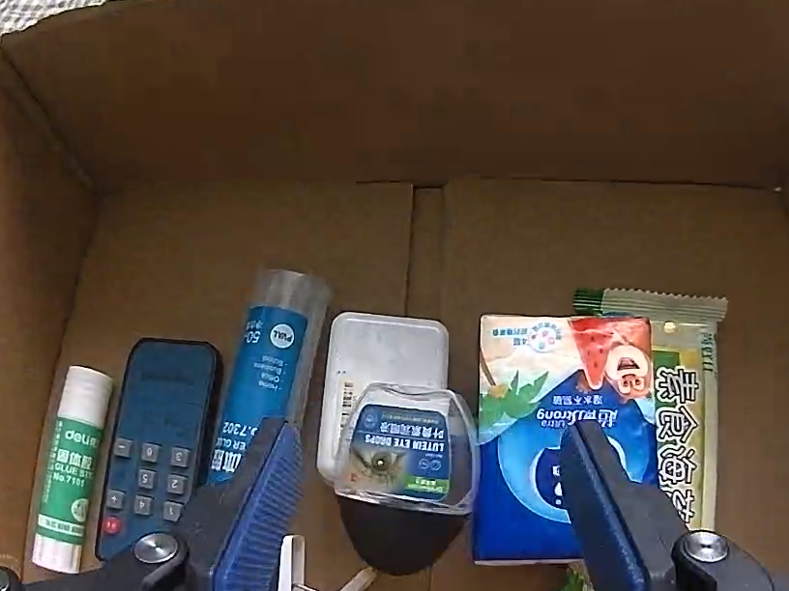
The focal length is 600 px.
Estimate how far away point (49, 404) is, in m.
0.212
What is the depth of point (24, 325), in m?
0.199
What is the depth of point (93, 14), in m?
0.160
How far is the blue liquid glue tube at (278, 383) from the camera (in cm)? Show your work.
Real span ~ 2.6 cm
Opposite edges: (230, 372), (308, 390)
Span in the image = sqrt((308 - 230)**2 + (390 - 372)**2) = 80 px
Depth = focal length * real span / span in the image = 600 * 2.6 / 80 = 19.5 cm
